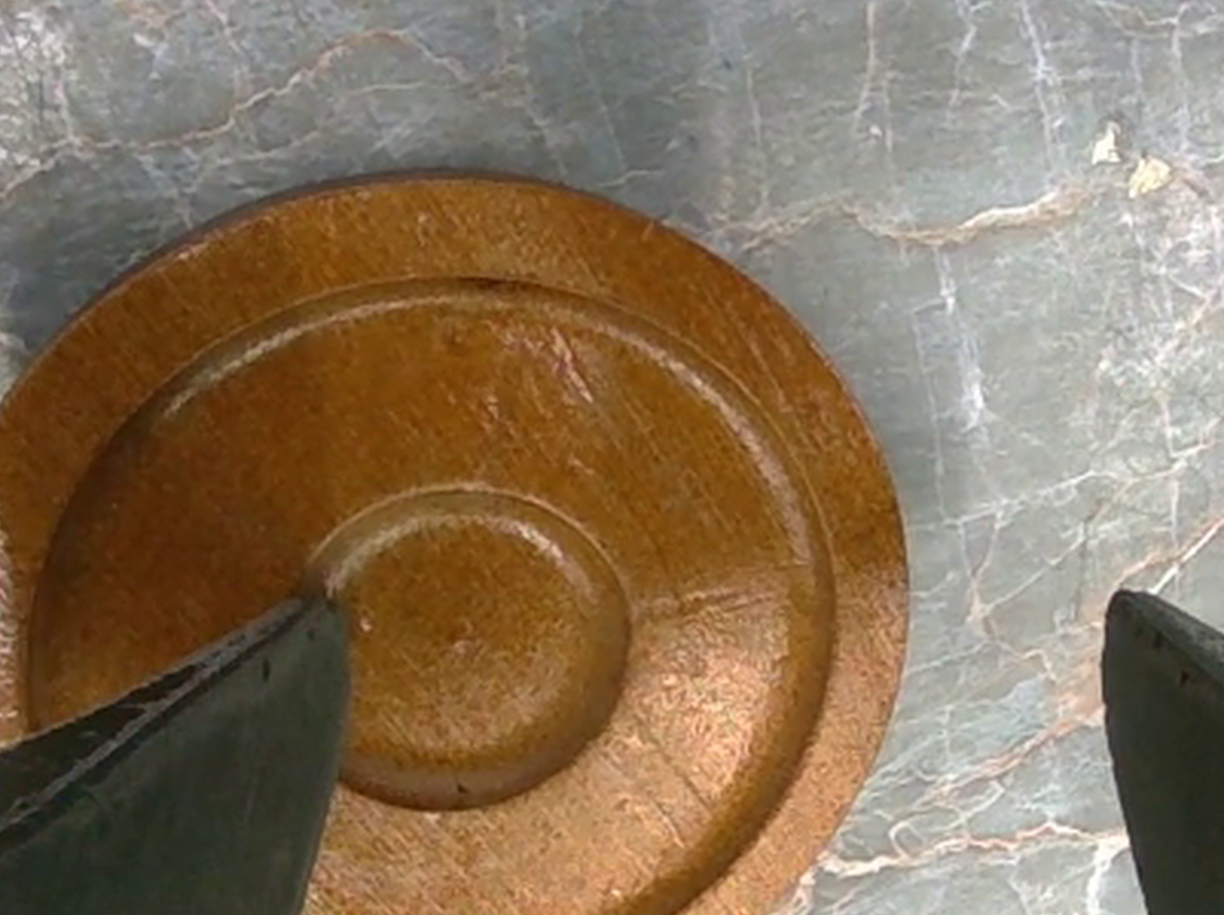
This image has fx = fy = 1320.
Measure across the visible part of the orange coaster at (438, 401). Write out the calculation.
Real size ≈ 11.0 cm
Edges: (92, 305), (783, 896)
Size in the image = √((783 − 92)² + (896 − 305)²) = 909 px
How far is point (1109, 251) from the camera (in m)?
0.169
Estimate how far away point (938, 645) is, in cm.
18.0
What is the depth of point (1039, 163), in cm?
16.3
